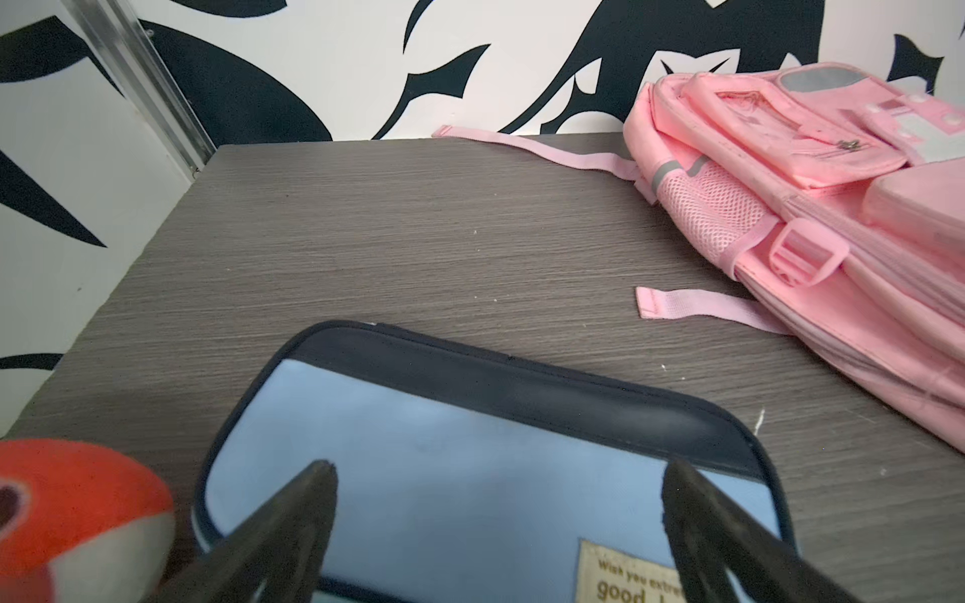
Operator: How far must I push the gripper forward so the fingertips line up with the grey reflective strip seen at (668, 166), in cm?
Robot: 21.8
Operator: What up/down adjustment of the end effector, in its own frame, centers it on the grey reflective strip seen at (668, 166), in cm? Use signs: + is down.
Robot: -4.9
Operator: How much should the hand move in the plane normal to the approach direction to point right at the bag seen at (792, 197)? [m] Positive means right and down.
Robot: 0.196, -0.039
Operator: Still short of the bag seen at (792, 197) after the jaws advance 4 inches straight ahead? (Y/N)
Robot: Y
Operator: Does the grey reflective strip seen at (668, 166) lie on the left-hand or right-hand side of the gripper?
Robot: right
